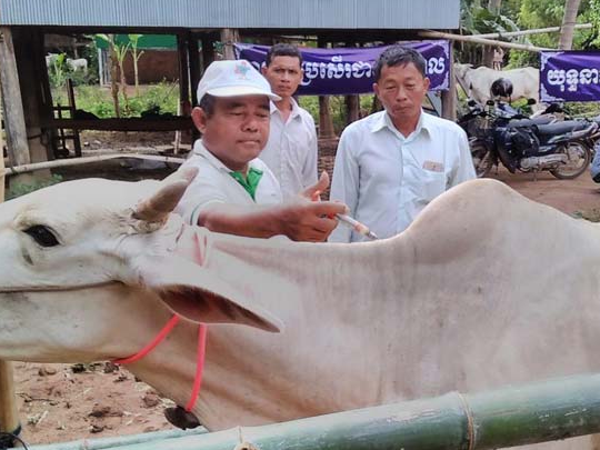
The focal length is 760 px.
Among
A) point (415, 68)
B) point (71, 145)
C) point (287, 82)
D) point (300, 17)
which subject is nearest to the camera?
point (415, 68)

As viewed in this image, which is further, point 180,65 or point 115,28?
point 180,65

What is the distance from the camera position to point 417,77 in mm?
3276

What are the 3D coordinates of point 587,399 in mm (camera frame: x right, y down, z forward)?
(529, 321, 1367)

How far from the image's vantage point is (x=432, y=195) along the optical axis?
3.43m

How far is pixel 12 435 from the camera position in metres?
2.03

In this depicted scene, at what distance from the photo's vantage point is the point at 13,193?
8186 millimetres

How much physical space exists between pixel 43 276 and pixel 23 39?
36.7 feet

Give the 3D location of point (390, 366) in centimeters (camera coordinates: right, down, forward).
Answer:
(25, 39, 206)

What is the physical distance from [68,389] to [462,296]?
3.19 m

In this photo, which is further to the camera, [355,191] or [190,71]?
[190,71]

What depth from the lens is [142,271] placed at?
1763 mm

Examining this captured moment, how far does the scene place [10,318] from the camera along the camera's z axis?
1798 millimetres

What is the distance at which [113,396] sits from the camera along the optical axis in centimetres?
448

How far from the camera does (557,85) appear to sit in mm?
9718

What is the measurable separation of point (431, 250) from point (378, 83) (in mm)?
1453

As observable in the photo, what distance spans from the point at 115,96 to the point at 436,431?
17.2 meters

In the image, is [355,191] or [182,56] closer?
[355,191]

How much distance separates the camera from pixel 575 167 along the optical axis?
11986 millimetres

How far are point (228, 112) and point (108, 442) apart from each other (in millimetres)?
1126

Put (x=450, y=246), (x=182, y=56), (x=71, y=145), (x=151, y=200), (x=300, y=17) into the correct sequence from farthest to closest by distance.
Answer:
(x=71, y=145) > (x=182, y=56) > (x=300, y=17) > (x=450, y=246) > (x=151, y=200)

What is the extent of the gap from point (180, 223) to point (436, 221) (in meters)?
0.73

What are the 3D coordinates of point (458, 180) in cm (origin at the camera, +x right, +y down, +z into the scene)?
(75, -21, 355)
